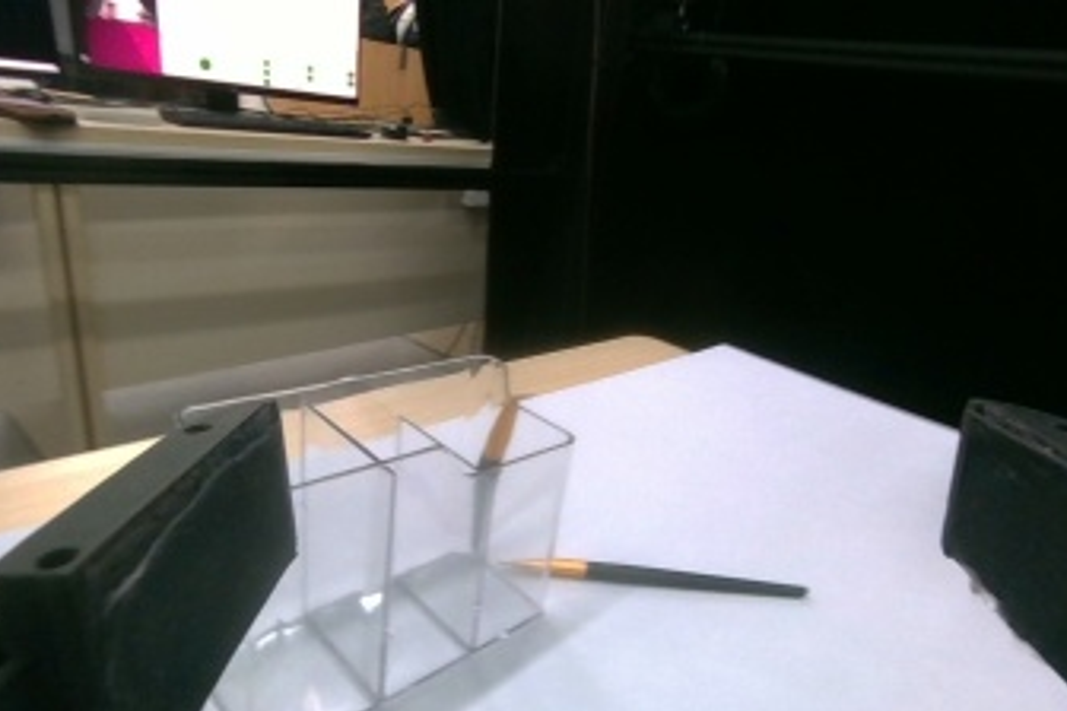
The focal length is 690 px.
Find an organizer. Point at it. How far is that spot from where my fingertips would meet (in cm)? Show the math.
Where the fingertips would meet: at (609, 425), depth ≈ 11.4 cm
Organizer: at (423, 461), depth ≈ 21.3 cm
Forward = object depth − fingertip depth = 21.3 − 11.4 = 9.9 cm
Right of the fingertips ≈ -4.9 cm
Down from the fingertips ≈ 1.8 cm
Total distance = √(forward² + right² + down²) = √(9.9² + (-4.9)² + 1.8²) = 11.2 cm
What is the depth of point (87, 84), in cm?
141.9
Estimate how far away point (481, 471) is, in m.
0.233
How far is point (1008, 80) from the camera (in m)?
1.033
